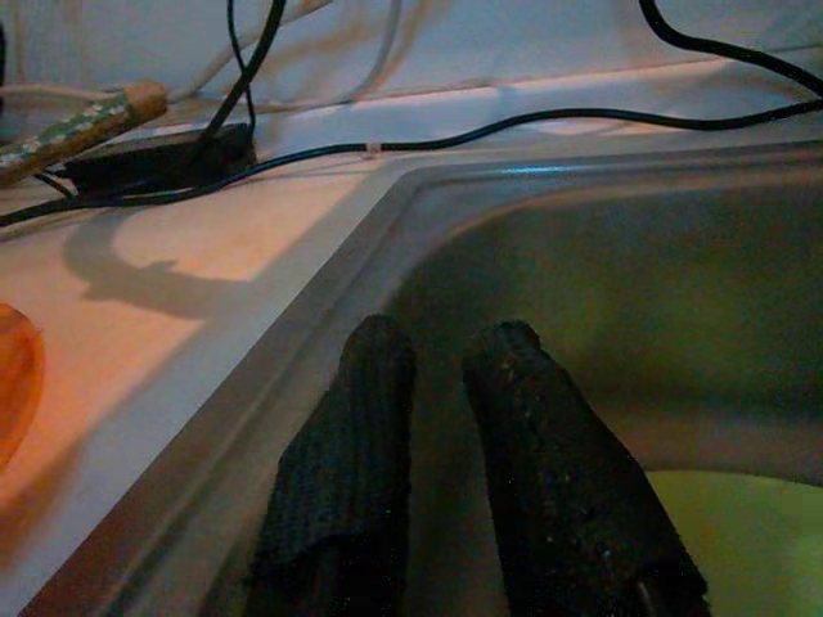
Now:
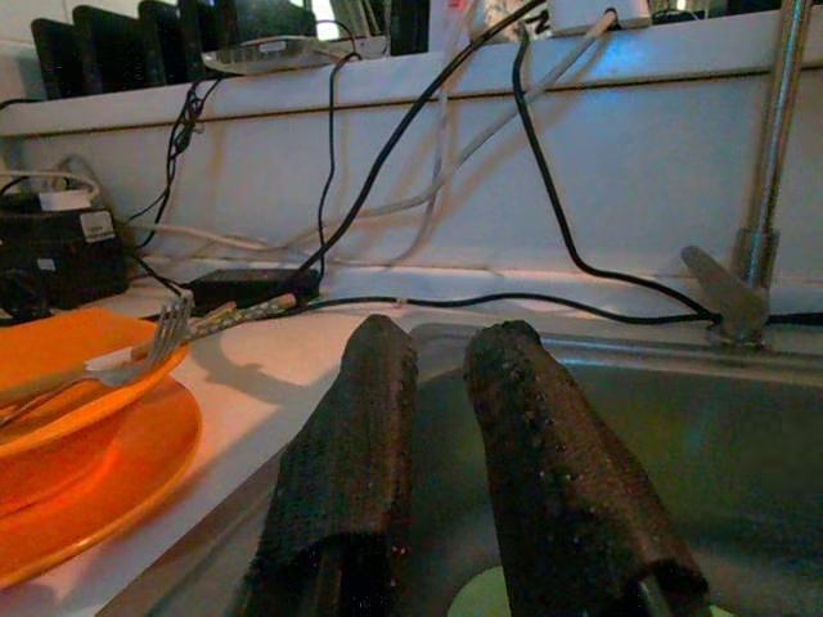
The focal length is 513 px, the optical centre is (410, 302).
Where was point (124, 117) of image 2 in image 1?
out of view
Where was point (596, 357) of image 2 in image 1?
[686, 181]
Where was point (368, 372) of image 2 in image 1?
on the gripper
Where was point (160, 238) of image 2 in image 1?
[14, 112]
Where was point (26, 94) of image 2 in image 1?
out of view
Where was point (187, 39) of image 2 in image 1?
out of view
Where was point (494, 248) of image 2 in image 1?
[500, 48]
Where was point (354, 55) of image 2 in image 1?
out of view
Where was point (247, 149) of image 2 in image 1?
out of view
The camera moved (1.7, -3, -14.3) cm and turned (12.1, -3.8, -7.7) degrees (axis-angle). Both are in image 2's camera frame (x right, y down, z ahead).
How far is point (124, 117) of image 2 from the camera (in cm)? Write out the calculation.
Match in image 1: out of view, so can't triangulate
Depth ≈ 60.8 cm
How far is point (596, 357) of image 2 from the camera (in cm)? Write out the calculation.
Match in image 1: (686, 181)
Lens distortion: small
Corrected for the turn = (686, 181) rotated by (-12.1, 3.8, 7.7) degrees = (732, 329)
Disparity in x = 732 - 596 = 136 px
Pixels from centre = 732 - 410 = 322 px
Depth = (focal length × move right - pixels from centre × move ahead) / disparity = (513 × 1.7 - 322 × (-14.3)) / 136 = (872.1 - (-4604.6)) / 136 = 5476.7 / 136 = 40.3 cm
